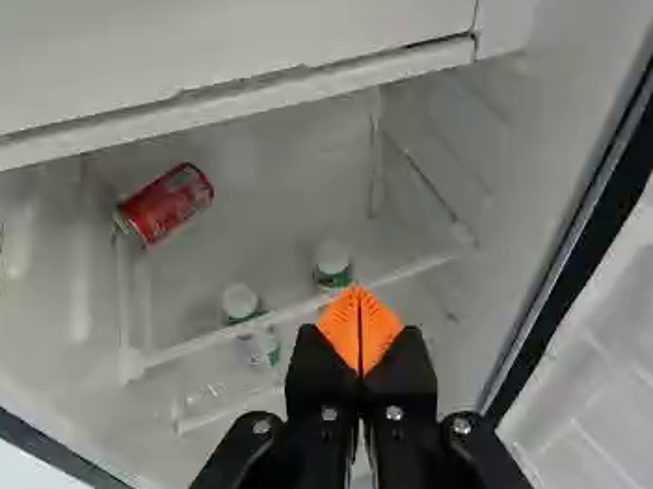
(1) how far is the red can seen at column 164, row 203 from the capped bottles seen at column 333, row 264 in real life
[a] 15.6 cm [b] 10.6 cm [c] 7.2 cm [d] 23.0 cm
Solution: [d]
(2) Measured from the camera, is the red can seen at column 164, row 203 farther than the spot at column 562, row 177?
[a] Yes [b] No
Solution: [a]
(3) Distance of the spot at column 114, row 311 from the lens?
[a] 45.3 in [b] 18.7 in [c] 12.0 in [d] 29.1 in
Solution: [b]
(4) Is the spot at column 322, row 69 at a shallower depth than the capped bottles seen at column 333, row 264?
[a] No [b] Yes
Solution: [b]
